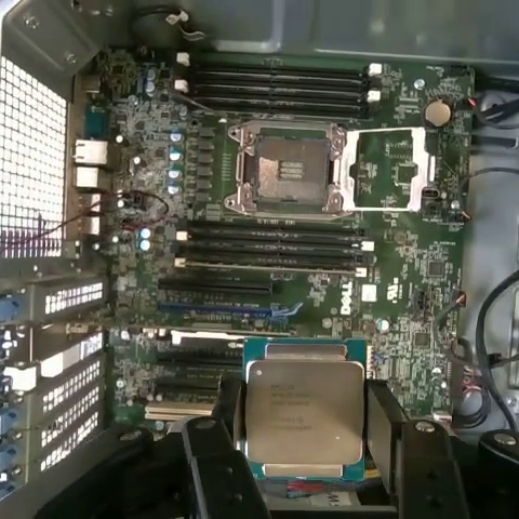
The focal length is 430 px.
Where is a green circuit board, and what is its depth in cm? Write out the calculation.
Position in the image: (305, 267)
Endpoints: (114, 235), (462, 247)
Size in the image = sqrt((462 - 114)^2 + (247 - 235)^2) = 348 px
Actual size ≈ 28.0 cm
Depth = focal length * actual size / size in the image = 430 * 28.0 / 348 = 34.6 cm
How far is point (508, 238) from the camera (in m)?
0.360
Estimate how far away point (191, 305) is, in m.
0.341
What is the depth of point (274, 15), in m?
0.287
